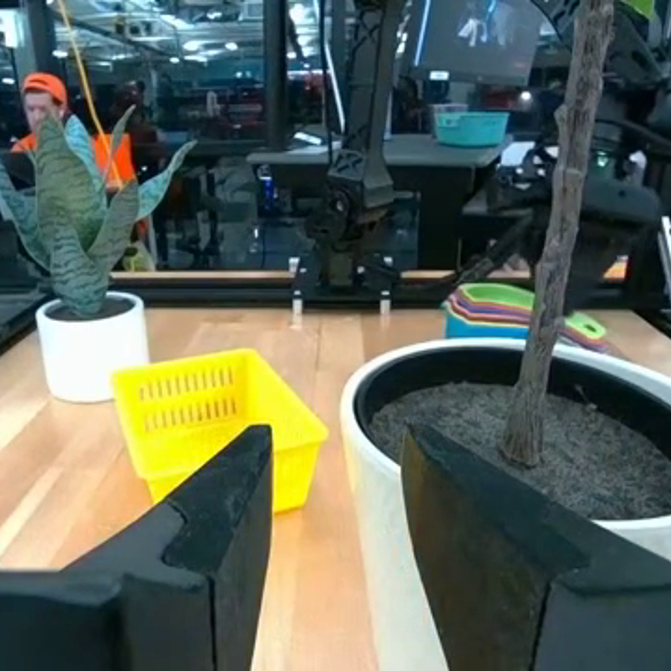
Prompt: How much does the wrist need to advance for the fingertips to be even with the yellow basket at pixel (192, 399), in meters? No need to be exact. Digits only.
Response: 0.33

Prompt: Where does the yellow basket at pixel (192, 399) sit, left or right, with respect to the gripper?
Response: left

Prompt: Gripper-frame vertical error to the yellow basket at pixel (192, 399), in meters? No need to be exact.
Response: 0.15 down

